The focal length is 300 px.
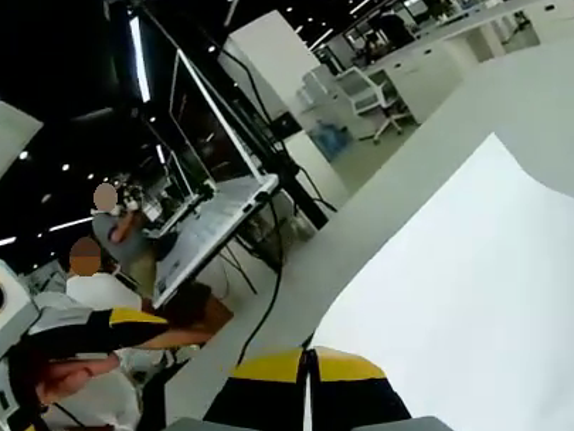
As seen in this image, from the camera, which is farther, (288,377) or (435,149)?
(435,149)

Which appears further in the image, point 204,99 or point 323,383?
point 204,99

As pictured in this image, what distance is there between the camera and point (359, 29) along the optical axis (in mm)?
4559

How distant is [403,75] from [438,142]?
2347 millimetres

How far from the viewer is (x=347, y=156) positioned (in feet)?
11.46

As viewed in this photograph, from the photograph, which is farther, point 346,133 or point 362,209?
point 346,133

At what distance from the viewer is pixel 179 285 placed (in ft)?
1.28

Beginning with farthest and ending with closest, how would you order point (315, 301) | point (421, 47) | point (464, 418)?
point (421, 47)
point (315, 301)
point (464, 418)

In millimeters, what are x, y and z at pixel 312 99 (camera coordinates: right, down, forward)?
(333, -1567, 3834)

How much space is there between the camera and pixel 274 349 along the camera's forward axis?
0.33m

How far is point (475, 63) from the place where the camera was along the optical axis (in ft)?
6.41

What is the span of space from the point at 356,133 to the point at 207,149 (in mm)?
3278

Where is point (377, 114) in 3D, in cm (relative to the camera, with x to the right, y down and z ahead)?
(99.7, -113.3, 308.5)

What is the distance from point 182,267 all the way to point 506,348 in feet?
1.34

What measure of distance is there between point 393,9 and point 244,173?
5625 mm

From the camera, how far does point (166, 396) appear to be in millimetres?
389

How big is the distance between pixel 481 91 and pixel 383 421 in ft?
2.33

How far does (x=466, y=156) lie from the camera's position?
0.38 metres

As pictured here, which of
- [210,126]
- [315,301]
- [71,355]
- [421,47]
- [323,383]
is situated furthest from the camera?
[421,47]

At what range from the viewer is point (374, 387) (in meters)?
0.08

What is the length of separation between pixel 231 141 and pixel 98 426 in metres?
0.77

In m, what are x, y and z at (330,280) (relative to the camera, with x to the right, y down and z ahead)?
(0.056, 0.083, 0.375)

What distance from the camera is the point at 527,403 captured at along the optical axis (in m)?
0.10
